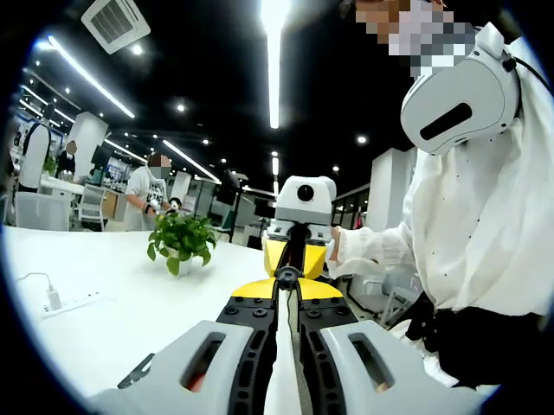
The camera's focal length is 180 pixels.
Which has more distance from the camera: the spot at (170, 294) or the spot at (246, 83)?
The spot at (246, 83) is the more distant one.
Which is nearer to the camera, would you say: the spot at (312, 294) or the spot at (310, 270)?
That would be the spot at (312, 294).
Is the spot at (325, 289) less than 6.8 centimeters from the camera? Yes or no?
no
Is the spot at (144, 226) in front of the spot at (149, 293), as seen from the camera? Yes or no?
no
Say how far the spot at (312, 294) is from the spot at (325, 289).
Looks like 1.0 centimeters.
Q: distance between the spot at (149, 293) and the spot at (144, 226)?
Just about 116.2 centimeters.
